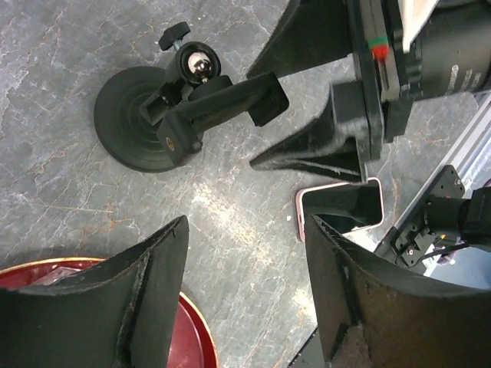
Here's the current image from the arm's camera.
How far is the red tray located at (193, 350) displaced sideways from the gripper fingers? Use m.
0.063 metres to the left
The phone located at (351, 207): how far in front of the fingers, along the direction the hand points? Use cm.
approx. 17.1 centimetres
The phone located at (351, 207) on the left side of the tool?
no
